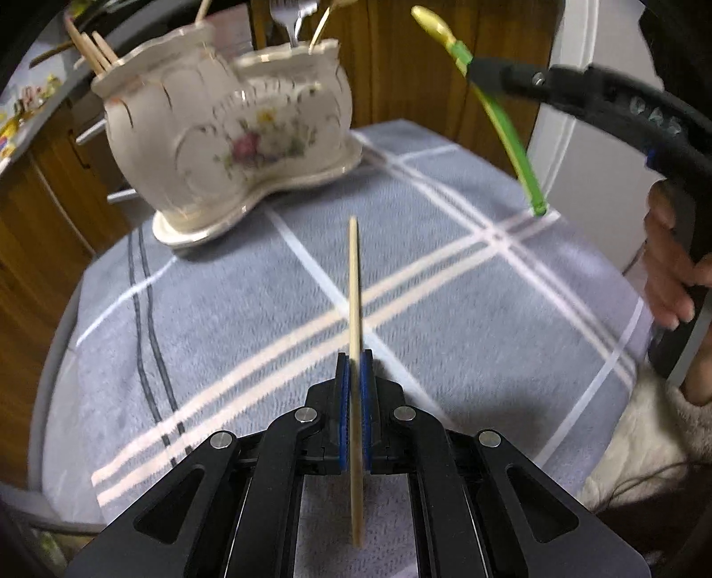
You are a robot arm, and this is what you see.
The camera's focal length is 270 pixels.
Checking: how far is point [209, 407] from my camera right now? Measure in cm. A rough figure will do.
It's 12 cm away.
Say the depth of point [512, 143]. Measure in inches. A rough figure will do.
Approximately 4 in.
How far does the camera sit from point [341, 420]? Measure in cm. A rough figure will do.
Point [341, 420] sits about 8 cm away.
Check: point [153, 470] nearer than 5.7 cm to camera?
no
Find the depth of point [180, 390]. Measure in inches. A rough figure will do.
It's about 5 in away.
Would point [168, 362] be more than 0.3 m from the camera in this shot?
no
